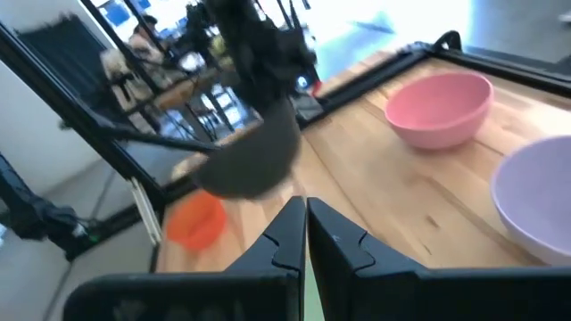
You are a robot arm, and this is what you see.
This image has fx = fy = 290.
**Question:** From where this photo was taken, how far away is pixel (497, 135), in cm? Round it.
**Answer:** 43 centimetres

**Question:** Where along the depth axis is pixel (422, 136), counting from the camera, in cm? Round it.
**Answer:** 42 centimetres

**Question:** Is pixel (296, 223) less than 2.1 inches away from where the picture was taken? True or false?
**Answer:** false

